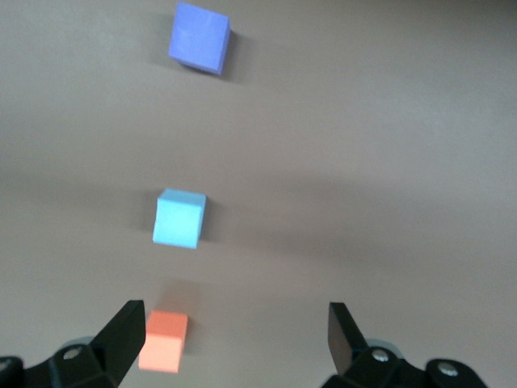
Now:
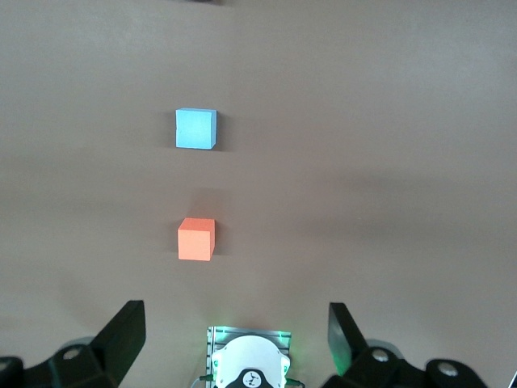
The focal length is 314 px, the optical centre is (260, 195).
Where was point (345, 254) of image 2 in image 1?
[332, 361]
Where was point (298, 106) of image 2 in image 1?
[301, 201]
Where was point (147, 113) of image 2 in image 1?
[120, 189]
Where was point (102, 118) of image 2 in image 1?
[62, 188]
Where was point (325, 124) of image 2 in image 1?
[329, 223]
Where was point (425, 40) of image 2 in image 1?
[445, 148]
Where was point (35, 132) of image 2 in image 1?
out of view
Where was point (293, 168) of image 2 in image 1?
[287, 267]
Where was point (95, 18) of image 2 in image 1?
[70, 73]
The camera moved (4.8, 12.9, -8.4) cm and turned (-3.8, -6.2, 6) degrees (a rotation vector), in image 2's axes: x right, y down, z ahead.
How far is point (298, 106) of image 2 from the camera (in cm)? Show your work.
Match in image 1: (301, 201)
Lens distortion: small
Without the rotation = (301, 201) rotated by (3.8, 6.2, -6) degrees = (336, 174)
Parallax in y = 174 - 106 = 68 px
Pixels from centre = 174 - 195 = -21 px
Depth = (focal length · move down - pixels from centre · move ahead) / parallax = (314 · 12.9 - (-21) · (-8.4)) / 68 = (4050.6 - 176.4) / 68 = 3874.2 / 68 = 57.0 cm
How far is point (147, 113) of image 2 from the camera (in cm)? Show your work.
Match in image 1: (120, 189)
Lens distortion: small
Without the rotation = (120, 189) rotated by (3.8, 6.2, -6) degrees = (158, 181)
Parallax in y = 181 - 113 = 68 px
Pixels from centre = 181 - 195 = -14 px
Depth = (focal length · move down - pixels from centre · move ahead) / parallax = (314 · 12.9 - (-14) · (-8.4)) / 68 = (4050.6 - 117.6) / 68 = 3933 / 68 = 57.8 cm
